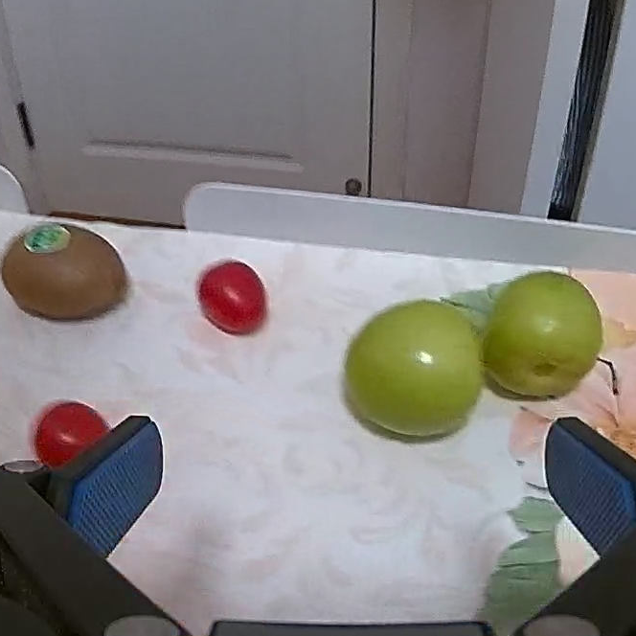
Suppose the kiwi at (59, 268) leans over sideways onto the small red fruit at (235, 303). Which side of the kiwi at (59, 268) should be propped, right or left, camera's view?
Right

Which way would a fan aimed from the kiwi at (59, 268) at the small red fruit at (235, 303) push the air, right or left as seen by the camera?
Right

